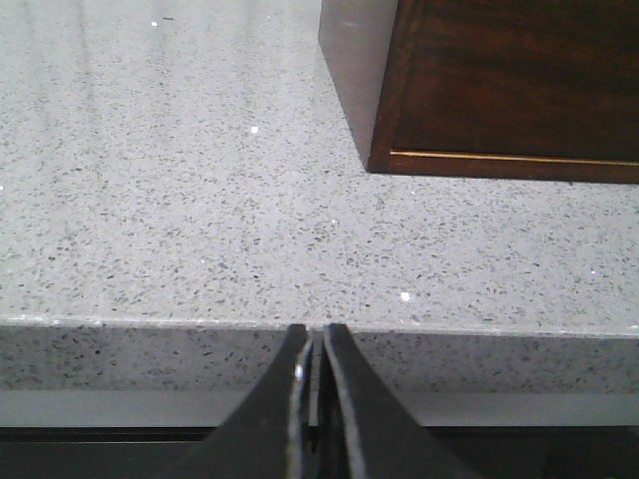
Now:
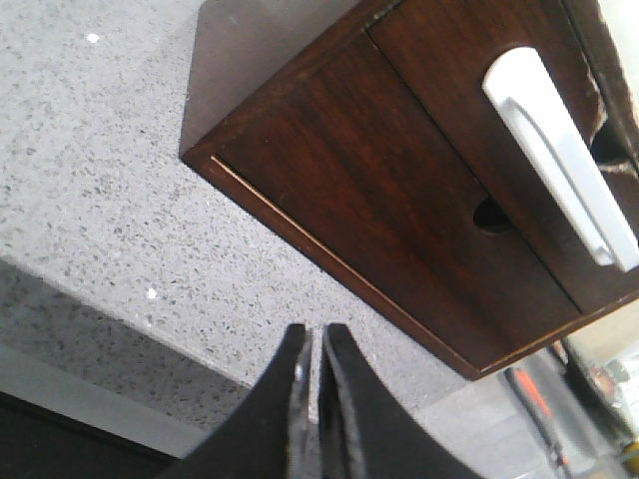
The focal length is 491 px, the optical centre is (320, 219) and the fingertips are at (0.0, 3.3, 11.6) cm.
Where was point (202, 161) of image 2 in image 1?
[385, 161]
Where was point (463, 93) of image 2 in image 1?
out of view
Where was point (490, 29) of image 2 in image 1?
out of view
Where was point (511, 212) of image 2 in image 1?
out of view
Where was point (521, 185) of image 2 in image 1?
out of view
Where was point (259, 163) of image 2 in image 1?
[433, 128]
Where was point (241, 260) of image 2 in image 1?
[473, 223]
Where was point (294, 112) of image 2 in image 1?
[431, 62]
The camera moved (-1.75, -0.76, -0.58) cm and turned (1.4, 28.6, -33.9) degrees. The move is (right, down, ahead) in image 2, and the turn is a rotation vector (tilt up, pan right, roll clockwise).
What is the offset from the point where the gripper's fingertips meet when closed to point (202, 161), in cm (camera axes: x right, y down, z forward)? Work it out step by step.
In image 1: (385, 161)
Lens distortion: small
Without the rotation = (385, 161) rotated by (-1.4, -28.6, 33.9) degrees = (166, 145)
Disparity in x = 166 - 202 = -36 px
Pixels from centre = 166 - 320 = -154 px
Depth = (focal length · move right - pixels from centre · move ahead) / disparity = (491 · (-1.75) - (-154) · (-0.58)) / (-36) = (-859.25 - 89.32) / (-36) = -948.57 / (-36) = 26.3 cm
Right of the camera = (x - centre x) · depth / focal length = (202 - 320) · 26.3 / 491 = -6.3 cm
Down from the camera = (y - centre y) · depth / focal length = (161 - 219) · 26.3 / 491 = -3.1 cm
Offset = (right, down, depth) - fingertips = (-6.3, -3.1, 26.3) - (0.0, 3.3, 11.6) = (-6.3, -6.4, 14.7) cm
Between the fingers? no
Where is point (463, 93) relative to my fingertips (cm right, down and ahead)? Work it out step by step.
In image 1: out of view, so can't triangulate
Estimated depth ≈ 25.9 cm
Right of the camera = (x - centre x) · depth / focal length = (463 - 320) · 25.9 / 491 = 7.5 cm
Down from the camera = (y - centre y) · depth / focal length = (93 - 219) · 25.9 / 491 = -6.6 cm
Offset = (right, down, depth) - fingertips = (7.5, -6.6, 25.9) - (0.0, 3.3, 11.6) = (7.5, -9.9, 14.3) cm
Between the fingers? no
